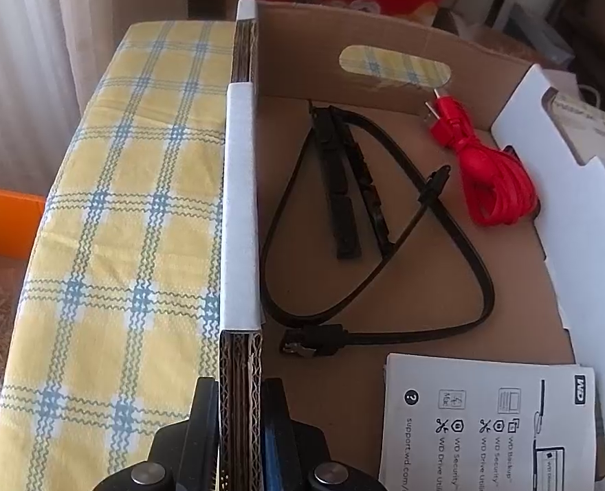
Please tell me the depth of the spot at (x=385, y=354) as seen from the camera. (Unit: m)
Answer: 0.163 meters.
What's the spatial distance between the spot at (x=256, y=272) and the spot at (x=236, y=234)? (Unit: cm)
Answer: 1.2 centimeters.
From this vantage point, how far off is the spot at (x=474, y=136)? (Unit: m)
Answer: 0.224 meters.
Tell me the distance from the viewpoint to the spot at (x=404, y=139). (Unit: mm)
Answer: 236 millimeters.
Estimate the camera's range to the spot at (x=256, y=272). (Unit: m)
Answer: 0.102 meters.
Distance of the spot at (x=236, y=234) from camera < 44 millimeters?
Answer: No.
